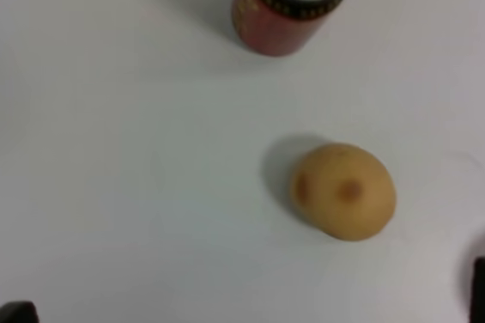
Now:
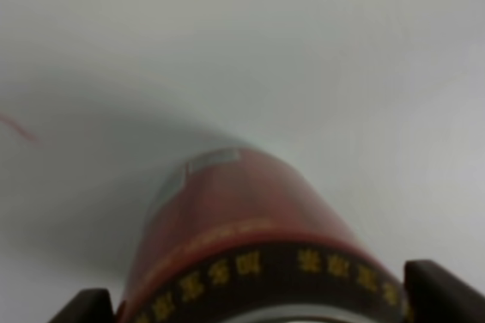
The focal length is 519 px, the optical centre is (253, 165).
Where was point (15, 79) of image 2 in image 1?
out of view
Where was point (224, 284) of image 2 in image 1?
moved
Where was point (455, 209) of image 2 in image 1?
[387, 45]
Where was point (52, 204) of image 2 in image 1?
[198, 0]
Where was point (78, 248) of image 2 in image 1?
[205, 24]
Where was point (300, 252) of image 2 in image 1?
moved
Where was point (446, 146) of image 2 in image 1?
[385, 12]
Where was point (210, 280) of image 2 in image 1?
moved
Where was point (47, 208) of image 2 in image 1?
[195, 1]
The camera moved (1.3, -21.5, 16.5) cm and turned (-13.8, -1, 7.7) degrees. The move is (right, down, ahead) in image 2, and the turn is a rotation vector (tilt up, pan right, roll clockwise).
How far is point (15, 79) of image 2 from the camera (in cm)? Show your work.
Same point in image 1: out of view, so can't triangulate
Depth by eye ≈ 16.9 cm
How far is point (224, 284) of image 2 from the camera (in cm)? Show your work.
Same point in image 1: it moved, so can't triangulate
Depth by eye ≈ 8.1 cm
